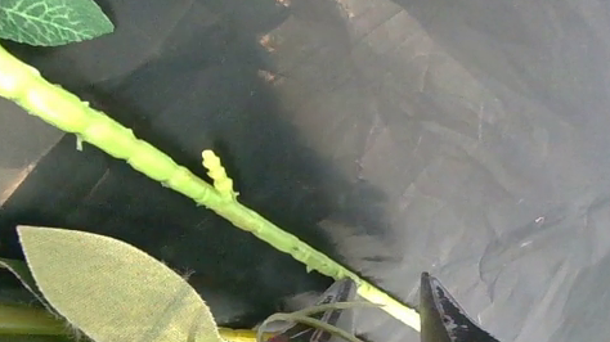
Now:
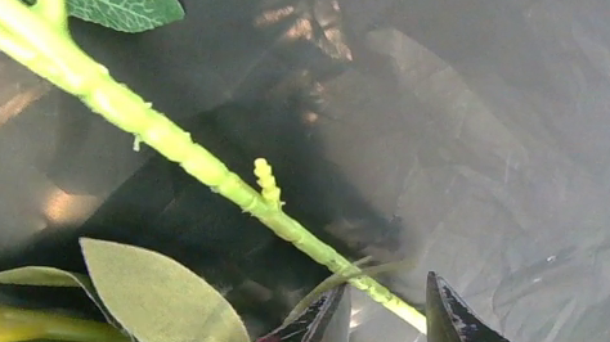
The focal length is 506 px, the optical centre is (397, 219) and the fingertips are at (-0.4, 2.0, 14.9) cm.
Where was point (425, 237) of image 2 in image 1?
[395, 200]
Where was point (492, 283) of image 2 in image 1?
[477, 249]
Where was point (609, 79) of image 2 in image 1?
[587, 19]
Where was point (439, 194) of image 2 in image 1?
[406, 154]
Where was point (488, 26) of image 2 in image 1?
out of view
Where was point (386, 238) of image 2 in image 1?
[351, 202]
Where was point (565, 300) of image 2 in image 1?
[558, 263]
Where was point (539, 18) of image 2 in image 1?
out of view
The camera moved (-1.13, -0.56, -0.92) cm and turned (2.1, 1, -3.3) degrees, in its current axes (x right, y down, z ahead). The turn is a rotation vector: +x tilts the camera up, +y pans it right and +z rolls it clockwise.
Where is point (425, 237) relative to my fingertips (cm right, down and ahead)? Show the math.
In image 1: (395, 200)
Lens distortion: small
Corrected for the turn = (395, 200) rotated by (-2.1, -1, 3.3) degrees = (387, 218)
Parallax in x = 387 - 425 = -38 px
Pixels from centre = 387 - 397 = -10 px
Depth = (focal length · move right - pixels from centre · move ahead) / parallax = (506 · (-1.13) - (-10) · (-0.92)) / (-38) = (-571.78 - 9.2) / (-38) = -580.98 / (-38) = 15.3 cm
Right of the camera = (x - centre x) · depth / focal length = (425 - 397) · 15.3 / 506 = 0.8 cm
Down from the camera = (y - centre y) · depth / focal length = (237 - 219) · 15.3 / 506 = 0.5 cm
From the fingertips = (right, down, depth) - fingertips = (0.8, 0.5, 15.3) - (-0.4, 2.0, 14.9) = (1.2, -1.5, 0.4) cm
Is that point where the fingertips would close? maybe
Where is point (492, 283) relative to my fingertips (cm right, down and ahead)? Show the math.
In image 1: (477, 249)
Lens distortion: small
Corrected for the turn = (477, 249) rotated by (-2.1, -1, 3.3) degrees = (466, 272)
Parallax in x = 466 - 492 = -26 px
Pixels from centre = 466 - 397 = 69 px
Depth = (focal length · move right - pixels from centre · move ahead) / parallax = (506 · (-1.13) - 69 · (-0.92)) / (-26) = (-571.78 - (-63.48)) / (-26) = -508.3 / (-26) = 19.6 cm
Right of the camera = (x - centre x) · depth / focal length = (492 - 397) · 19.6 / 506 = 3.7 cm
Down from the camera = (y - centre y) · depth / focal length = (283 - 219) · 19.6 / 506 = 2.5 cm
From the fingertips = (right, down, depth) - fingertips = (3.7, 2.5, 19.6) - (-0.4, 2.0, 14.9) = (4.1, 0.5, 4.7) cm
Is that point where the fingertips would close? no
